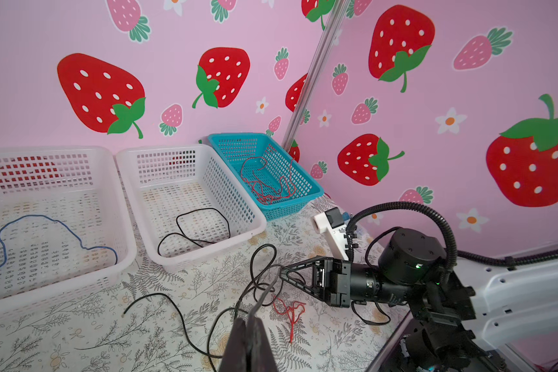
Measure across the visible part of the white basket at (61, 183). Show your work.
True size ≈ 32.4 cm
Edge pixels: (27, 148), (43, 309)
Size in pixels = √((43 - 27)² + (309 - 148)²) = 162 px
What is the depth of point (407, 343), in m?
0.48
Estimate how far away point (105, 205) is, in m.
0.53
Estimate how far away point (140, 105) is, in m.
0.60
